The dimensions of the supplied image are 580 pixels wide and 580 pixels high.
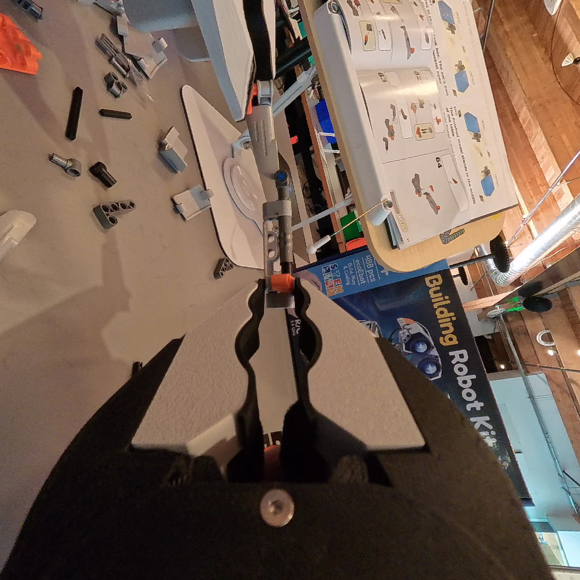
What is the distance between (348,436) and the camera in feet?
0.209

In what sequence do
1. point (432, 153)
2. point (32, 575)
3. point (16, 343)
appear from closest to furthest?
point (32, 575)
point (16, 343)
point (432, 153)

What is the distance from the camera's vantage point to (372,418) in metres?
0.068

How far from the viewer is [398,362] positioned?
0.278 feet

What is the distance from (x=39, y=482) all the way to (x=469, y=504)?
172 millimetres

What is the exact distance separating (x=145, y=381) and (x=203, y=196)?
0.842ft

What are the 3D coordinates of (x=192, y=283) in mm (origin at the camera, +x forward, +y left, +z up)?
(261, 90, 5)

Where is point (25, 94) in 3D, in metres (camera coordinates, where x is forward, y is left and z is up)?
(0.175, 0.159, 0.117)

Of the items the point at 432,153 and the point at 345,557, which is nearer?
the point at 345,557

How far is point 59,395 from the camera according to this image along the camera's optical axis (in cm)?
14.0

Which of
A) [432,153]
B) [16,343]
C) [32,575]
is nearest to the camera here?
[32,575]

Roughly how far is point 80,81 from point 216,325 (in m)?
0.238

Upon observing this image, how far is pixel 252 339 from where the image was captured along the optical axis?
103mm

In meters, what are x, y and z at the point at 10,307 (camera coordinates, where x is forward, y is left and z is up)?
(0.134, 0.136, -0.009)

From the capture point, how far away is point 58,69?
20.2 cm

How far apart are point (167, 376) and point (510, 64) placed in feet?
20.295

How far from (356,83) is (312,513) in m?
0.347

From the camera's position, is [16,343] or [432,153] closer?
[16,343]

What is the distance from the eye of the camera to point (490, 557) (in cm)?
4.2

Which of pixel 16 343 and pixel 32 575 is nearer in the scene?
pixel 32 575

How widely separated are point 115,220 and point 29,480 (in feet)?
0.505

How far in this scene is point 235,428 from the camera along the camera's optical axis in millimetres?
66

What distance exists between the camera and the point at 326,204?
198.1 cm
